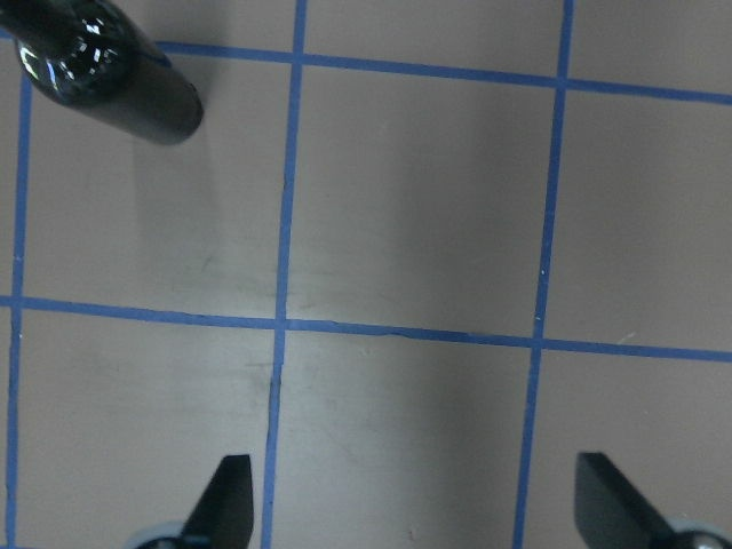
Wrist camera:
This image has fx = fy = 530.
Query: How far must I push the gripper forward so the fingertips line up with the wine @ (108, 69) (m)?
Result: 0.173 meters
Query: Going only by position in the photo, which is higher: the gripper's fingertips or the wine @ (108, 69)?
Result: the wine @ (108, 69)
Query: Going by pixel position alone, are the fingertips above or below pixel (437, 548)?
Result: above
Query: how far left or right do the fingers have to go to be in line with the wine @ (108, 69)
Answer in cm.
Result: 16.8 centimeters left
